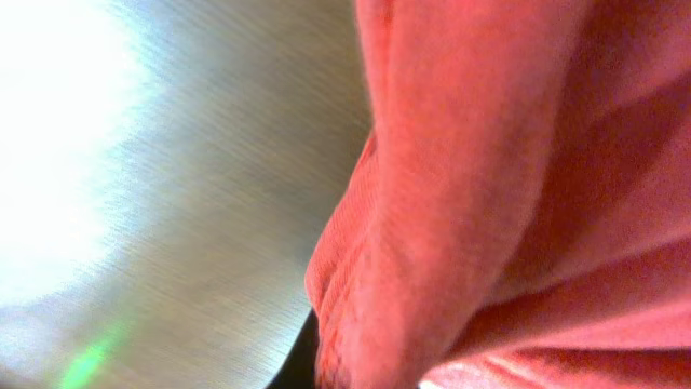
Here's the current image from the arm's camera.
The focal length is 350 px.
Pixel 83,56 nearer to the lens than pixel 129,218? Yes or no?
yes
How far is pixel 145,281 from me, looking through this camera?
12.0 centimeters
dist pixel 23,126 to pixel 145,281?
5.8 centimeters
